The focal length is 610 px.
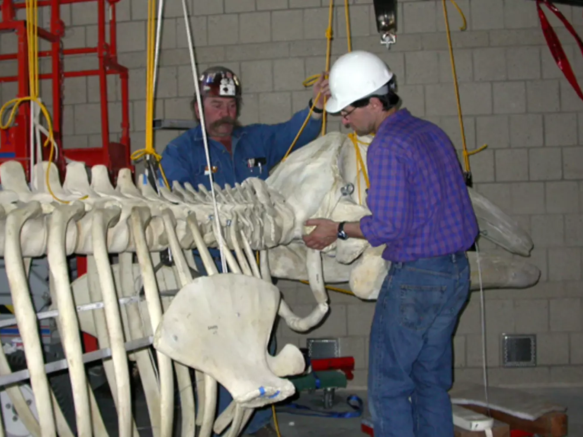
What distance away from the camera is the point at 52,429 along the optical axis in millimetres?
1803

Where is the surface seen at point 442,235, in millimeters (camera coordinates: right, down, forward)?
(667, 74, 2715)

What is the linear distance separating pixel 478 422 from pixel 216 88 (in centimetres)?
267

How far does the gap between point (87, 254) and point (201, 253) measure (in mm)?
464

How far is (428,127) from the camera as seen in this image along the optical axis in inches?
111

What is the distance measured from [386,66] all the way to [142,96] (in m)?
2.81

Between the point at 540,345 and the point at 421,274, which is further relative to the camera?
the point at 540,345

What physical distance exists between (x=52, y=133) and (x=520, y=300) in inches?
153

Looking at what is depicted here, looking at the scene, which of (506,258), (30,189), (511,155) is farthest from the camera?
(511,155)

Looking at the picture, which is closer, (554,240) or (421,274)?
(421,274)

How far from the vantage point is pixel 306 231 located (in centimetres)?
325

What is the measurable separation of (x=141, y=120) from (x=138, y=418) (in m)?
2.45

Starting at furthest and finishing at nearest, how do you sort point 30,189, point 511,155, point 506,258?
point 511,155
point 506,258
point 30,189

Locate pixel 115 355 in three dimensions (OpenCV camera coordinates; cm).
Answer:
(-56, 44, 193)

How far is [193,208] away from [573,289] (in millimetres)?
3699

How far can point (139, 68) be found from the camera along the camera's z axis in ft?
16.9

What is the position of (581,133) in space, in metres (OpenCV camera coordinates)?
(2.37, -0.69, 5.06)

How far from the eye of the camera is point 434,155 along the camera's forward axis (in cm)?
273

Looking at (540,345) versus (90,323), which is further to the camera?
(540,345)

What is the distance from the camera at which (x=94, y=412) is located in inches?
96.2

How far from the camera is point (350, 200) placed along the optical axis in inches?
132

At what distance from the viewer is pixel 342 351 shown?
512cm

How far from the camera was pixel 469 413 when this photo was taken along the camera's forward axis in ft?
12.2
